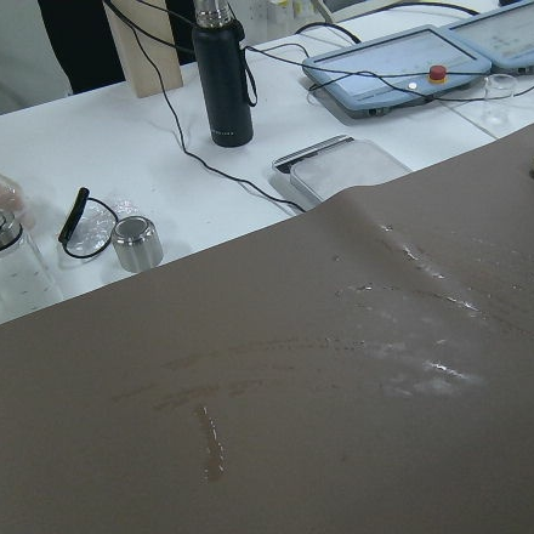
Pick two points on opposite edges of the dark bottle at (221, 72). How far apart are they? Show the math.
Physical span ≈ 6.8 cm
Edges: (200, 74), (245, 70)
Span in pixels = √((245 - 200)² + (74 - 70)²) = 45 px
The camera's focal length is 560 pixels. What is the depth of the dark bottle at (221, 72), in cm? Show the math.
Distance from the camera = focal length × physical span / span in pixels = 560 × 6.8 / 45 = 84.6 cm
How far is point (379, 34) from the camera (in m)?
1.170
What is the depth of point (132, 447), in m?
0.442
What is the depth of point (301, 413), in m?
0.454
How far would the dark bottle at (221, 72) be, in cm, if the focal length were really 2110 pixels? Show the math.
Distance from the camera = focal length × physical span / span in pixels = 2110 × 6.8 / 45 = 318.8 cm
